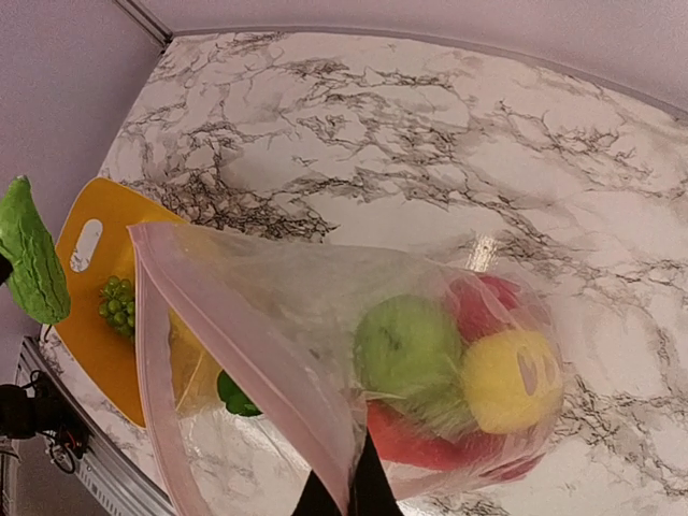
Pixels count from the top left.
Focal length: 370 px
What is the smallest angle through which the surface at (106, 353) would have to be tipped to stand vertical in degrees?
10°.
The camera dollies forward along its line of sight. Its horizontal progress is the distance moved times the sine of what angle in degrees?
22°.
